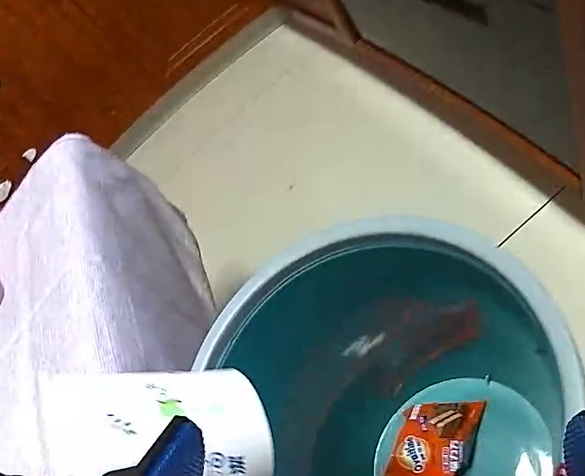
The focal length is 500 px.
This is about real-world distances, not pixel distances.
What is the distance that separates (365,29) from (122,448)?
940 millimetres

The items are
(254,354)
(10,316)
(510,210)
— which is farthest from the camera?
(510,210)

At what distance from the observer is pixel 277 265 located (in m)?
0.32

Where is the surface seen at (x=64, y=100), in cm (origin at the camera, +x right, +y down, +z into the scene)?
(-66.3, -39.7, 128.4)

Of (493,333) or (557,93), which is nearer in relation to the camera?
(493,333)

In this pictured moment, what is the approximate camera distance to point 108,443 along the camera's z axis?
14.6 centimetres

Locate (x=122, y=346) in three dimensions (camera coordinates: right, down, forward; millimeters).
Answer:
(-113, 68, 308)

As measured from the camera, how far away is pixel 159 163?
4.469 feet

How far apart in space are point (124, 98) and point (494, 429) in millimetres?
1317

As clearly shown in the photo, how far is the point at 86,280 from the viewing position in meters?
0.34

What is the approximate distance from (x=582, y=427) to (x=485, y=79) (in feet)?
2.07

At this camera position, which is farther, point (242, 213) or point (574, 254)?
point (242, 213)

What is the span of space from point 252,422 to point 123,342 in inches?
6.51

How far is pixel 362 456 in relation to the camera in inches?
17.42

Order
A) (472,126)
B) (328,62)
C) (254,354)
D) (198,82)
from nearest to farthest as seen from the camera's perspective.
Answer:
(254,354) < (472,126) < (328,62) < (198,82)

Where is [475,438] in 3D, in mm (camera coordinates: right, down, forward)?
(170, 190, 422)

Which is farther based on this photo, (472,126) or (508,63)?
(472,126)

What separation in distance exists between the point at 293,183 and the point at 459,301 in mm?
743

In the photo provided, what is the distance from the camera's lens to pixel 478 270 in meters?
0.26

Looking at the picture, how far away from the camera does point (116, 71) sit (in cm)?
130.9

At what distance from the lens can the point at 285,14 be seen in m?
1.40

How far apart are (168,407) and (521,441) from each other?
14.44 inches

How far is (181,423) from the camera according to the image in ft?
0.36
